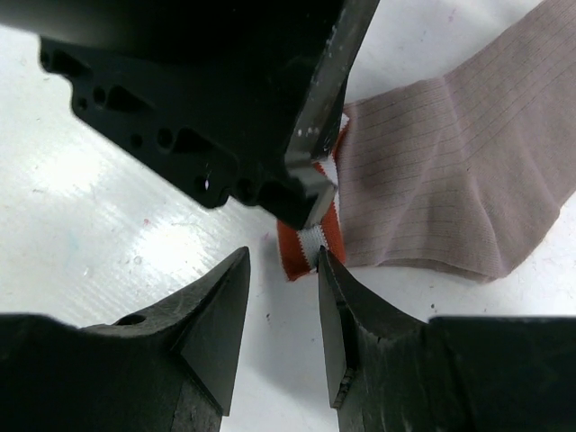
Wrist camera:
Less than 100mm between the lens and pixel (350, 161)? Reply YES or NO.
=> NO
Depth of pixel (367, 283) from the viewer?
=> 17.1cm
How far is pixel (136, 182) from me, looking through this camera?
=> 17.1cm
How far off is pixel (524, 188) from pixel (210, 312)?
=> 16.1cm
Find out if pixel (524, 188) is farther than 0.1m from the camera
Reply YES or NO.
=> YES
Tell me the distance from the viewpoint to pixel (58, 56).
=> 7.9cm
